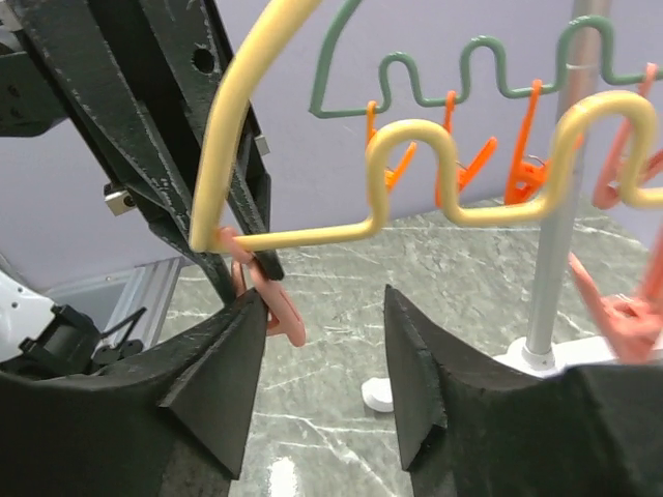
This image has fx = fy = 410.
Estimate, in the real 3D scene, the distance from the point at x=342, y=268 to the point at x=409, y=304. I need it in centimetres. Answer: about 51.8 centimetres
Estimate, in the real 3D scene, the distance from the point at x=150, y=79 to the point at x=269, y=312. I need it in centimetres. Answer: about 9.6 centimetres
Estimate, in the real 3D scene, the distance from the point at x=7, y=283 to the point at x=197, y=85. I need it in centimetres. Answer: about 40.1 centimetres
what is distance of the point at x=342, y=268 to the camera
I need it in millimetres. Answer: about 642 millimetres
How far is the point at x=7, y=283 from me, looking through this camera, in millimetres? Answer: about 406 millimetres
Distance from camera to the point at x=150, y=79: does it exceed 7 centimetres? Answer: yep
